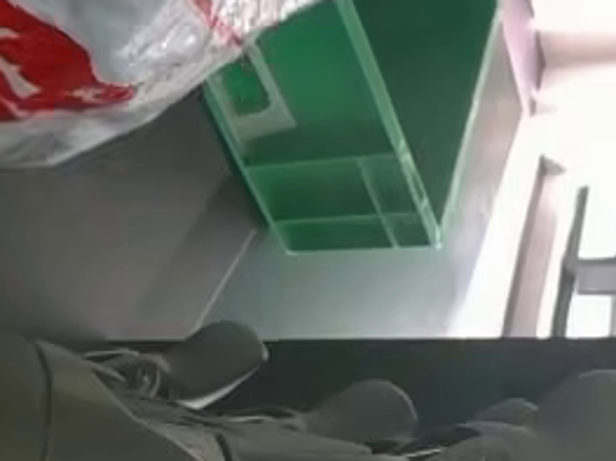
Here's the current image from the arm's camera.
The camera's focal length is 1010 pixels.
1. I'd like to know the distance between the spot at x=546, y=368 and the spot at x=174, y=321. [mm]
My estimate is 213 millimeters.
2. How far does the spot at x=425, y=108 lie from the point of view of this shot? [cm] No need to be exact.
The depth is 70 centimeters.
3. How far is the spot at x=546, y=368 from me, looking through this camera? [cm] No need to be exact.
Its depth is about 36 centimeters.
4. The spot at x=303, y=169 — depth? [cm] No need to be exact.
The camera is 60 centimeters from the spot at x=303, y=169.
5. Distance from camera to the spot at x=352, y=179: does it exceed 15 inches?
yep
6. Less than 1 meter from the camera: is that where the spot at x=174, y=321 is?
yep
